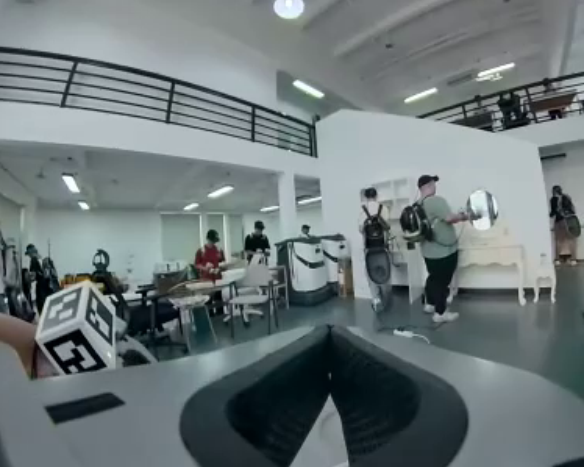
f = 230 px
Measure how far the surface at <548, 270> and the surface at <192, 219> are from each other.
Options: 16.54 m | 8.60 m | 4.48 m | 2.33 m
8.60 m
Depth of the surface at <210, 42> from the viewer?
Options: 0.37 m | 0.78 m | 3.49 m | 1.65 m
3.49 m
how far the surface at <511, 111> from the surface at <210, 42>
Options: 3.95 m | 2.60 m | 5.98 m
5.98 m
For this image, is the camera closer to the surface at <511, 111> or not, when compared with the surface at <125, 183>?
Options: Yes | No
Yes
